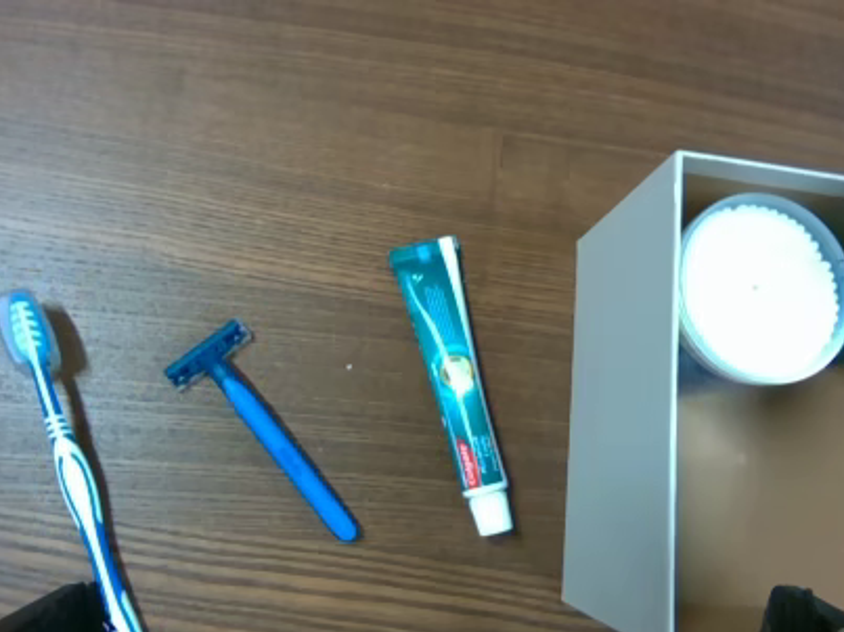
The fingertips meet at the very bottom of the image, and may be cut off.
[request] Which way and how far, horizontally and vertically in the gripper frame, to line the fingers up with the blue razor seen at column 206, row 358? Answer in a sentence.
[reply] In the tool frame, pointing the fingers straight at the blue razor seen at column 206, row 358 calls for a shift of 10.3 cm left and 5.4 cm down.
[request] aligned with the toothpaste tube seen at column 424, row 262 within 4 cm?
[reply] yep
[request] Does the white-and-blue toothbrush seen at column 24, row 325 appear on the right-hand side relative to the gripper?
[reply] nope
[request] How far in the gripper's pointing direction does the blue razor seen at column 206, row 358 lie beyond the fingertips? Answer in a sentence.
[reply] It's 20.7 cm.
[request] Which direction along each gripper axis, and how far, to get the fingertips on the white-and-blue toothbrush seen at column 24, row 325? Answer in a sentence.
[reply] Go 17.3 cm left, 3.3 cm down and 19.4 cm forward.
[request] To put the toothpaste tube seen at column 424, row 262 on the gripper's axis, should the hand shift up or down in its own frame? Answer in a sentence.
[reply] To aim directly at the toothpaste tube seen at column 424, row 262, the end effector must shift, in its own frame, down.
